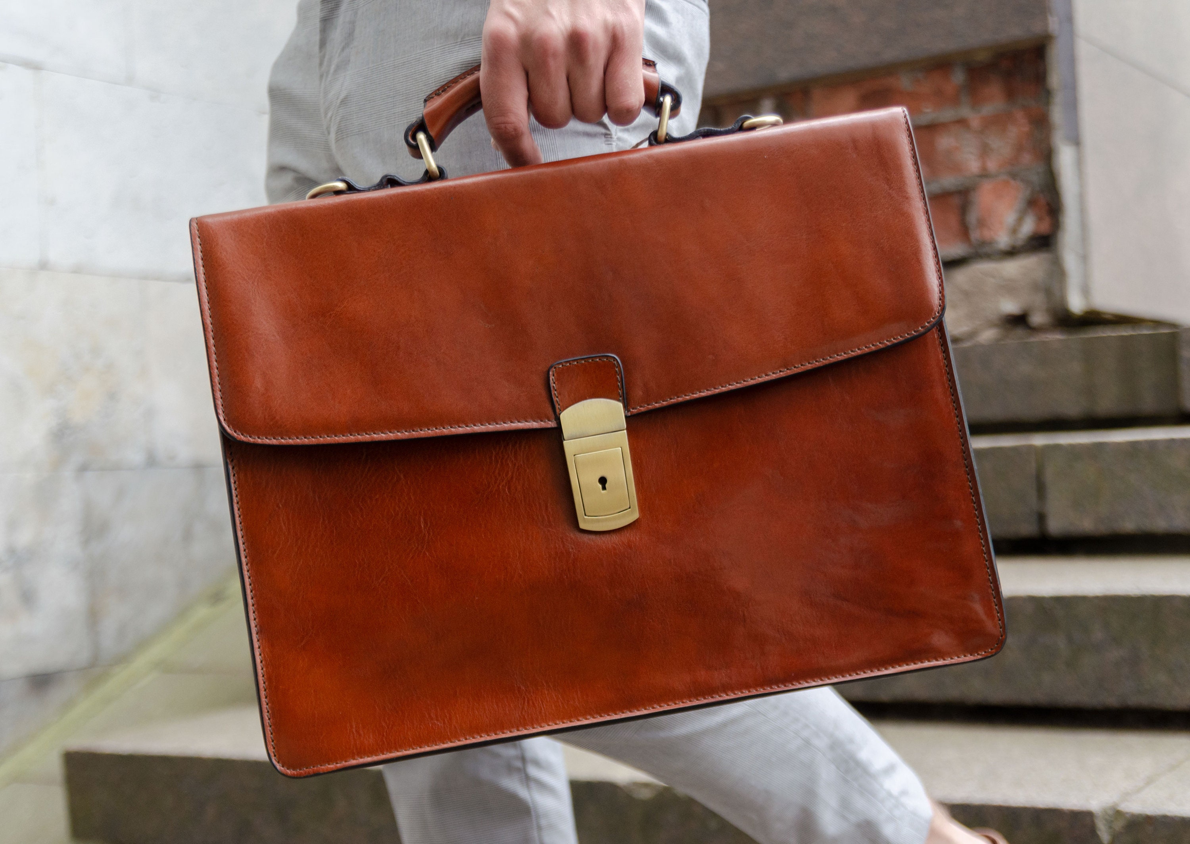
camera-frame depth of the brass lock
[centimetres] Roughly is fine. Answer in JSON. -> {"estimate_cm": 66}
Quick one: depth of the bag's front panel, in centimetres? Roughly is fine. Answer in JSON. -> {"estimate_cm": 66}
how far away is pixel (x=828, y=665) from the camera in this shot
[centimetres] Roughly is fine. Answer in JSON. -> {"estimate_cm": 66}
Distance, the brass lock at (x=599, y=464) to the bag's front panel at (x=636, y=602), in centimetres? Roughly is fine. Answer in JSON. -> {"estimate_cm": 8}
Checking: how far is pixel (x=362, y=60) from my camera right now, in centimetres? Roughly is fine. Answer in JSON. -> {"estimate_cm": 72}
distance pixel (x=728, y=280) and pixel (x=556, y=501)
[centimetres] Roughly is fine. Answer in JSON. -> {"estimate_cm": 15}
